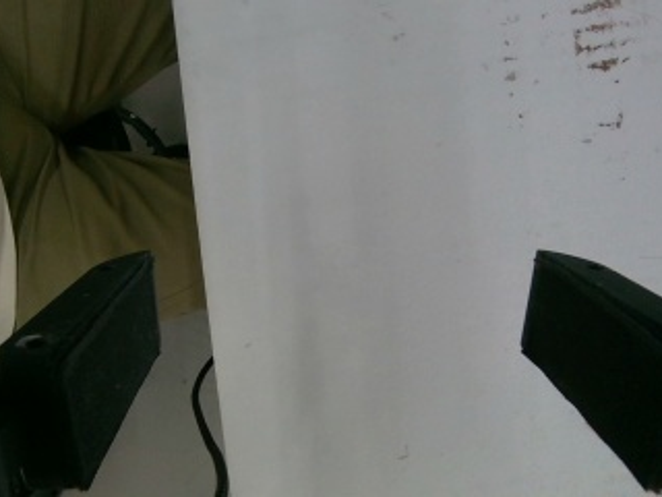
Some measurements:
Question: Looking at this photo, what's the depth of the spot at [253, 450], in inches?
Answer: 9.9 in

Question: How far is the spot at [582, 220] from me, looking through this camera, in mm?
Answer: 269 mm

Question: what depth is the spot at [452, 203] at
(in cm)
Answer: 26.1 cm

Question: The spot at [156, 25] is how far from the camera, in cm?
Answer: 33.9 cm

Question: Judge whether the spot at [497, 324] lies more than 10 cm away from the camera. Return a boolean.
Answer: True

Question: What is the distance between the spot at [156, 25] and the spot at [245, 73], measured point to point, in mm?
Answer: 149 mm

